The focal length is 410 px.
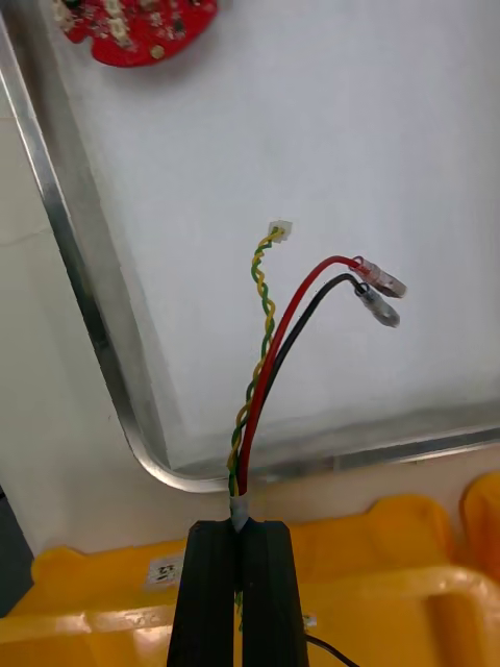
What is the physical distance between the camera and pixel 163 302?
0.237 meters

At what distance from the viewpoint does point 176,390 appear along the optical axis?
24.7 centimetres

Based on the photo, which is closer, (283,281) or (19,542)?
(283,281)

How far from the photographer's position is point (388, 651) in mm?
281

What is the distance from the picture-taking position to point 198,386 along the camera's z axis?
0.245 m

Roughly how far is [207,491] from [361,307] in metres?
0.135

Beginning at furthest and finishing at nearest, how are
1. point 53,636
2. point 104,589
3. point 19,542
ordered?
1. point 19,542
2. point 104,589
3. point 53,636

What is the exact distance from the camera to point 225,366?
24.0 centimetres

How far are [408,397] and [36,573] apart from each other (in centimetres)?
28.1

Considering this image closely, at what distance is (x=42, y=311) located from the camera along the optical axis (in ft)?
0.847

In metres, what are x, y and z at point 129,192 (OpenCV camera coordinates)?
(-0.061, -0.078, 0.226)

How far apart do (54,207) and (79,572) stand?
0.241 metres

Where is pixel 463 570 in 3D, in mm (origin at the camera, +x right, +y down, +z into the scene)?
(103, 110, 188)

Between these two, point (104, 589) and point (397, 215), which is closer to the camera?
point (397, 215)

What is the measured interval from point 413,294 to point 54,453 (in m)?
0.253

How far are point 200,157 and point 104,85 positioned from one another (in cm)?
6.3

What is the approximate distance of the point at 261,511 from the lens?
27.3cm

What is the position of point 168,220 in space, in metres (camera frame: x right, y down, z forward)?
(-0.040, -0.062, 0.227)

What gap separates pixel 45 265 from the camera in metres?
0.250

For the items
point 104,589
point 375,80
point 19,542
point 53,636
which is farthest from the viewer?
point 19,542

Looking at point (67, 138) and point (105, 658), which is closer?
point (67, 138)

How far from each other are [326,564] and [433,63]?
0.848 feet

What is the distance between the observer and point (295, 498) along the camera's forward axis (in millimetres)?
267
